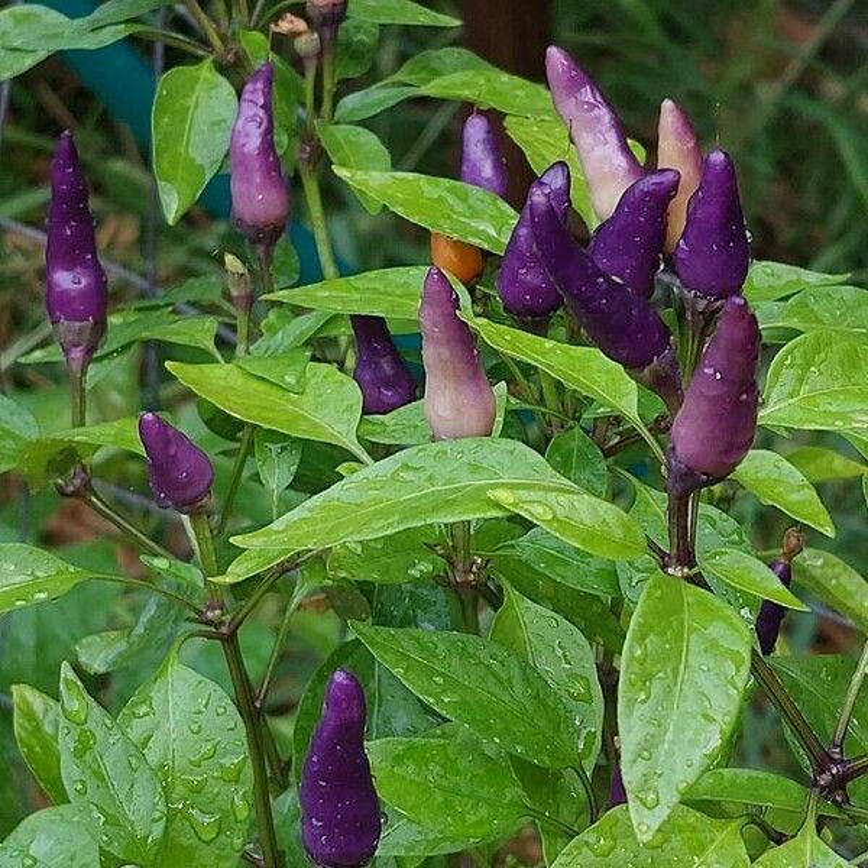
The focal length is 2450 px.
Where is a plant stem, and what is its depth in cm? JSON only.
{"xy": [790, 712], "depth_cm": 39.1}
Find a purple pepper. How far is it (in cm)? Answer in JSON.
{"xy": [74, 261], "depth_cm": 46.9}
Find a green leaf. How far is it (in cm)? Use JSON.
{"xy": [410, 495], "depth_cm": 36.1}
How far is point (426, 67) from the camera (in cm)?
54.6
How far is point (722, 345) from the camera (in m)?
0.352
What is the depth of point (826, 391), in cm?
38.5
